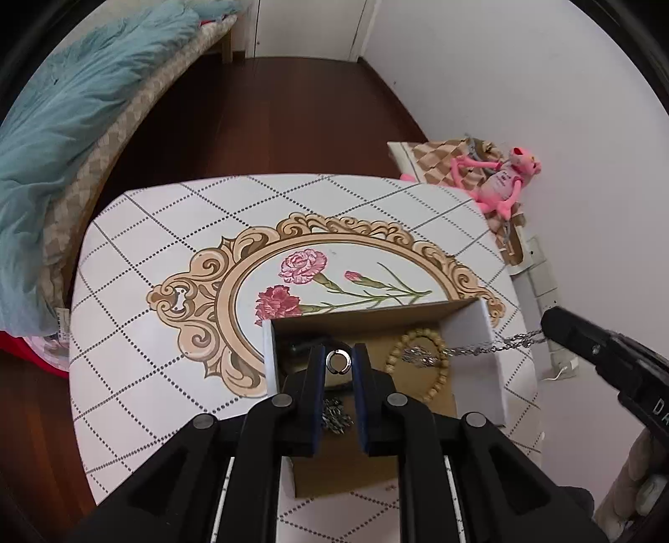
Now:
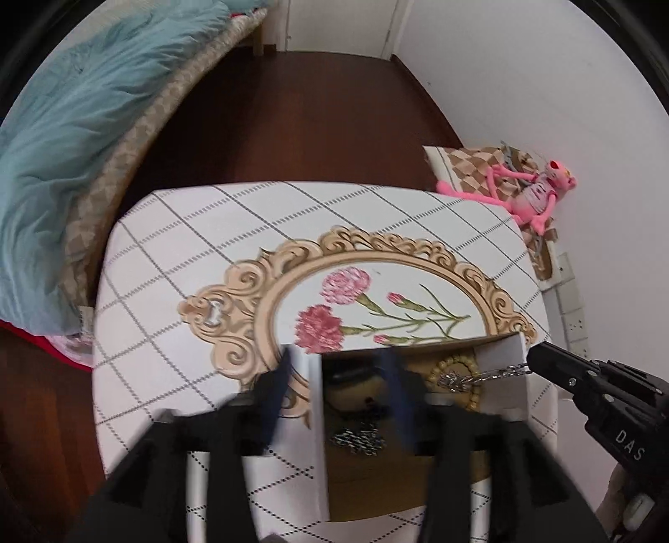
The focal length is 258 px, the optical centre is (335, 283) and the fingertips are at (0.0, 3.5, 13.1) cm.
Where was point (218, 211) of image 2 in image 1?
[183, 206]
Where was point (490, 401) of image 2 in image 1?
[461, 376]
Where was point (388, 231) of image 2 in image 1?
[344, 214]
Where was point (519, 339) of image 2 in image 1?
[480, 305]
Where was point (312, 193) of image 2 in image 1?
[270, 184]
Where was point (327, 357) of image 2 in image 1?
[280, 327]
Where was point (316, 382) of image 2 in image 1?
[269, 354]
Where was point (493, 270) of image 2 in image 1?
[454, 248]
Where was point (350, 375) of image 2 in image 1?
[307, 347]
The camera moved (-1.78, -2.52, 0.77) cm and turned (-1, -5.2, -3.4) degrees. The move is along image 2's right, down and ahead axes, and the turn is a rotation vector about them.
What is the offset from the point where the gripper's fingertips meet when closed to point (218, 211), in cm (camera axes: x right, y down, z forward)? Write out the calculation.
In image 1: (183, 206)
Lens distortion: too large to triangulate
Depth ≈ 26.2 cm
Right of the camera ≈ -13.3 cm
Down from the camera ≈ -8.2 cm
Offset = (right, down, depth) − fingertips = (-13.3, -8.2, 26.2) − (0.0, 3.5, 13.1) = (-13.3, -11.7, 13.1) cm
Between the fingers? no
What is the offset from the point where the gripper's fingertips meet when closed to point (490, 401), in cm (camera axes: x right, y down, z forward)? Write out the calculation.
In image 1: (461, 376)
Lens distortion: too large to triangulate
Depth ≈ 20.5 cm
Right of the camera ≈ 15.6 cm
Down from the camera ≈ 11.9 cm
Offset = (right, down, depth) − fingertips = (15.6, 11.9, 20.5) − (0.0, 3.5, 13.1) = (15.6, 8.4, 7.4) cm
Between the fingers? no
